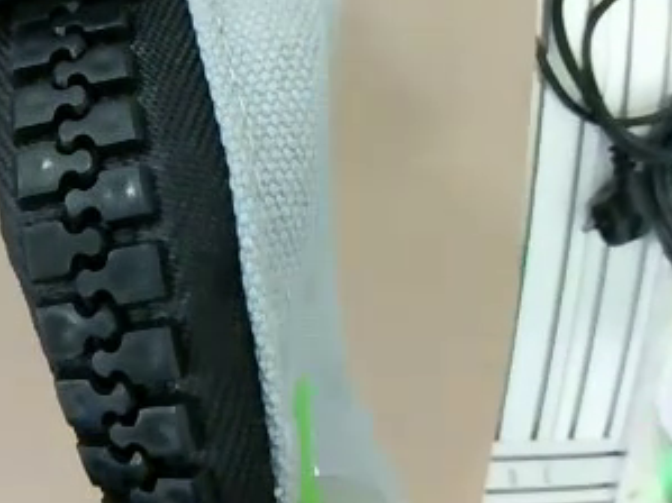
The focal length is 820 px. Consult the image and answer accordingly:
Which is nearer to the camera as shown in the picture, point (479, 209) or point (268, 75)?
point (268, 75)

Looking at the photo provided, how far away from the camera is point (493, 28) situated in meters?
0.36

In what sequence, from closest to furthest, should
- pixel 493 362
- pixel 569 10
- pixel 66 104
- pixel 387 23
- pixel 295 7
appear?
pixel 66 104 → pixel 295 7 → pixel 387 23 → pixel 493 362 → pixel 569 10

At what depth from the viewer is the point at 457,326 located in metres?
0.41

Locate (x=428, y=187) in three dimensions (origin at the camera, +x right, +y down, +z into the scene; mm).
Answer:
(44, -30, 383)

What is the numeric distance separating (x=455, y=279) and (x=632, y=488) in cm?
32.9

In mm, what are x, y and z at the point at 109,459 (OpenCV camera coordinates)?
(-22, 21, 78)

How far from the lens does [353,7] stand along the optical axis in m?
0.35

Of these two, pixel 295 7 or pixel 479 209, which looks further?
pixel 479 209

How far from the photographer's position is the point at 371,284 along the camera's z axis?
395mm

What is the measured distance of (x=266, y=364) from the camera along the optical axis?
0.08 m

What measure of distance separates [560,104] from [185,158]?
0.47 m

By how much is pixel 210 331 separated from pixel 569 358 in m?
0.54

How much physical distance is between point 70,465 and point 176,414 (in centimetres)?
37.6

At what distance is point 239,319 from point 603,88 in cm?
48.3

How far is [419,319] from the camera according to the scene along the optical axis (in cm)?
40.4

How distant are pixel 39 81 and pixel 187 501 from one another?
44 mm

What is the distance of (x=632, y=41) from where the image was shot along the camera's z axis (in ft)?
1.66

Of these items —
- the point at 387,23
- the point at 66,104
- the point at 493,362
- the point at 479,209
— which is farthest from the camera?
the point at 493,362

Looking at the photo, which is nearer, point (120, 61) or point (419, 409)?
point (120, 61)

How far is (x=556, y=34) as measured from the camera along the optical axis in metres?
0.48

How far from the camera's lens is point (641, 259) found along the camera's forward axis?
1.810ft

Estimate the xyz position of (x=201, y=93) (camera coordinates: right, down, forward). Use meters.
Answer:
(-0.013, -0.016, 0.079)
